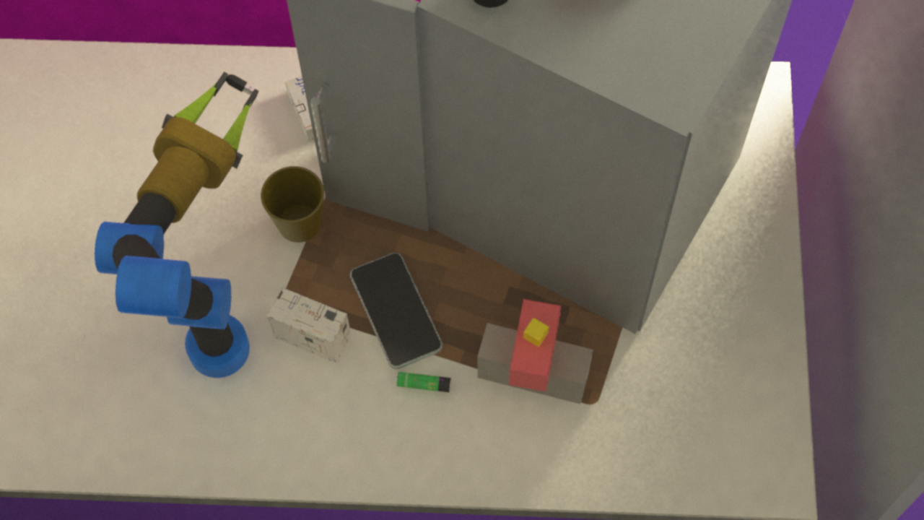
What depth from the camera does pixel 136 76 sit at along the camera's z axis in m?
2.033

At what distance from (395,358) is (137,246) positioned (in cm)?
39.3

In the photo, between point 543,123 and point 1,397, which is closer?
point 543,123

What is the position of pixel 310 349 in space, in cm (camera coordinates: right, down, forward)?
(-18.6, 11.0, 184.9)

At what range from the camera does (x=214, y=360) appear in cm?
182.2

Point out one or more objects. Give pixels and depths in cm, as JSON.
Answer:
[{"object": "plug", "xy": [239, 84], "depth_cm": 184.4}, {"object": "block", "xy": [535, 332], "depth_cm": 171.5}]

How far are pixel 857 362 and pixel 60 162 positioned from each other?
3.459ft

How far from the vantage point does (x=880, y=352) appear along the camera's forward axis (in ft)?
5.681

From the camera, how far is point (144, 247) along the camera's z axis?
158.6 centimetres

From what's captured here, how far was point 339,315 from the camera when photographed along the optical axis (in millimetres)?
1807

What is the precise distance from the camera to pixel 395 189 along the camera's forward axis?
1851 mm

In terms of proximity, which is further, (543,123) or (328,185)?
(328,185)

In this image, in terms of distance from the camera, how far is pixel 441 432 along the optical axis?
5.964 ft

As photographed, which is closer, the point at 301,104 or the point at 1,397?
the point at 1,397

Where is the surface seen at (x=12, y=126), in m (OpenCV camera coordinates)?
(-0.599, -0.179, 2.002)

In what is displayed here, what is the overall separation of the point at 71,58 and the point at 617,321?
826 millimetres

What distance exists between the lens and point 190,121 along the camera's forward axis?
1.758 meters

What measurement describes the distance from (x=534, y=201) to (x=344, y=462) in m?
0.393
